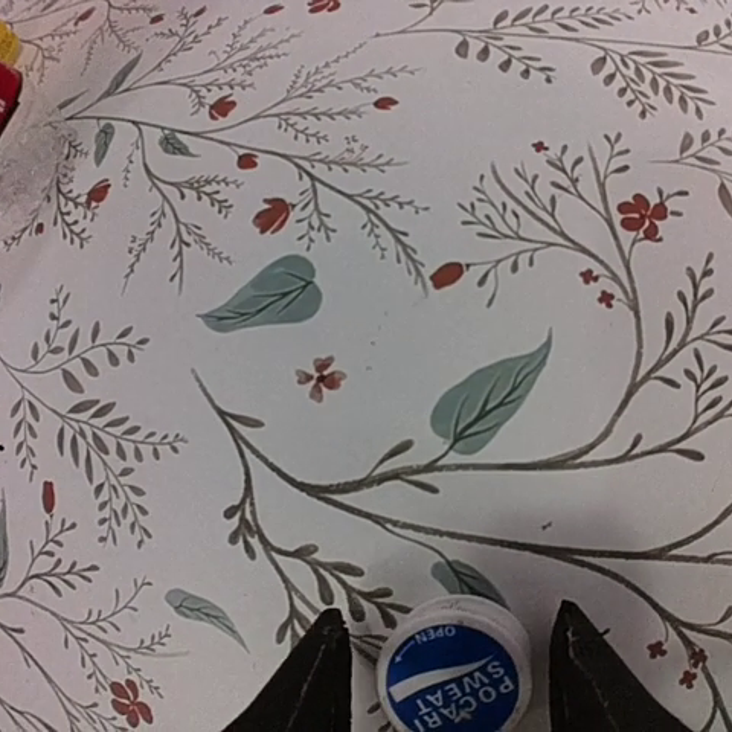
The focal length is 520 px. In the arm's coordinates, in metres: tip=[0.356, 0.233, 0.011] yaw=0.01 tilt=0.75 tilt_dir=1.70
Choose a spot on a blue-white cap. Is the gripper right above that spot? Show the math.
Blue-white cap: at (455, 670)
Spot straight below the gripper: (447, 628)
Gap right in the image ≈ 0.002 m
Gap up in the image ≈ -0.005 m
Image right, in the arm's axes = (cos(yaw), sin(yaw)) = (cos(0.01), sin(0.01)) = (1.000, 0.010)
Image up, in the arm's axes = (-sin(yaw), cos(yaw)) = (-0.010, 1.000)
Move = gap right × image right + gap up × image up = 0.002 × (1.000, 0.010) + (-0.005) × (-0.010, 1.000) = (0.002, -0.005) m
Target = tip + move = (0.356, 0.233) + (0.002, -0.005) = (0.358, 0.228) m
Length of the move = √(0.002² + (-0.005)²) = 0.005 m
Lined up (within 0.02 m)? 0.005 < 0.02, so yes
